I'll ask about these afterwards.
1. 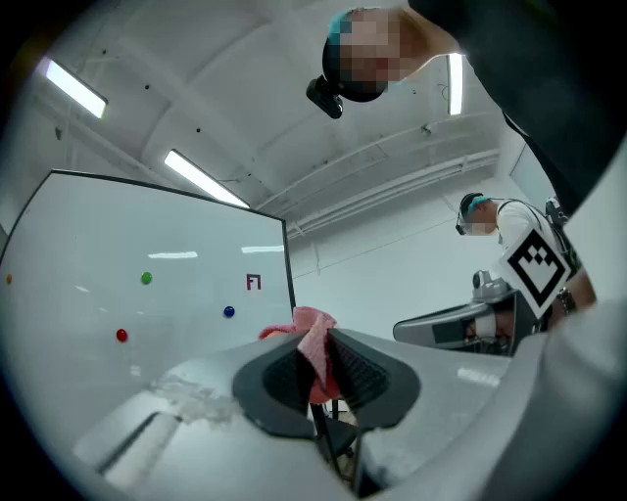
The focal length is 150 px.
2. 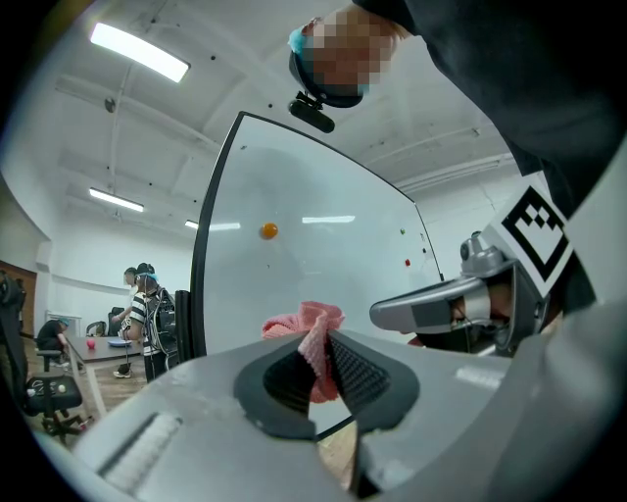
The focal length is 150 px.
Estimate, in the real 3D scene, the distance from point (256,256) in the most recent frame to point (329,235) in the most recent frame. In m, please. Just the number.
0.18
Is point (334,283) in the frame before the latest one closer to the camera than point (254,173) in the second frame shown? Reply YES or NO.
NO
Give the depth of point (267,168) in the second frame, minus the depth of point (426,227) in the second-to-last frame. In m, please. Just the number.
-1.61
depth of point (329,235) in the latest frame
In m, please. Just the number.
0.36
